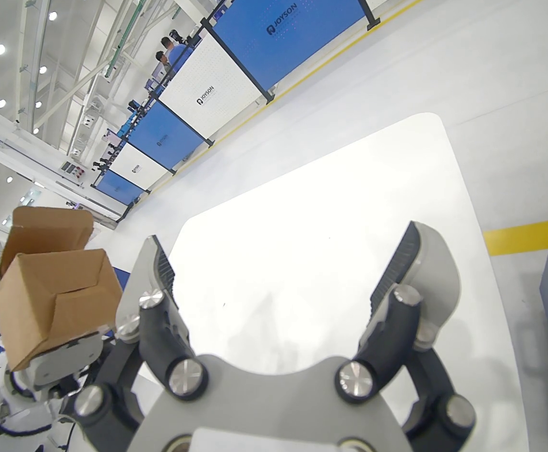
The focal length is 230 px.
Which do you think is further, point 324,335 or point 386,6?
point 386,6

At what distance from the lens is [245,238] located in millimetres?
659

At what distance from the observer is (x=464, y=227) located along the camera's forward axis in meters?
0.320

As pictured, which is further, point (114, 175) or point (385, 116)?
point (114, 175)

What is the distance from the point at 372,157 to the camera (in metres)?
0.501

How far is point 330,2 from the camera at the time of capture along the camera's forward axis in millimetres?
2266

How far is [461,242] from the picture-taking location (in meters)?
0.313

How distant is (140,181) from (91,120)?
71.83 inches

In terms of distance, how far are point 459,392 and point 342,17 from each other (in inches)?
129.95

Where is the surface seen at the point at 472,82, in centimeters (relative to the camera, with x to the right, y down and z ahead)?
(111.6, -80.2, 124.1)

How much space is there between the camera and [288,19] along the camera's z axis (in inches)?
96.90

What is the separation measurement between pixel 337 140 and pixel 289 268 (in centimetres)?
157.5

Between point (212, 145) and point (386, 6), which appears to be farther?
point (212, 145)

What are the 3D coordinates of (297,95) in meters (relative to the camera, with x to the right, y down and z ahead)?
(0.304, -1.602, 2.795)

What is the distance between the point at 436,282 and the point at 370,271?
32.3 centimetres

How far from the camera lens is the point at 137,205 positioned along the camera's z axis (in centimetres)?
620.9

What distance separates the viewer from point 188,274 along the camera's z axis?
30.55 inches

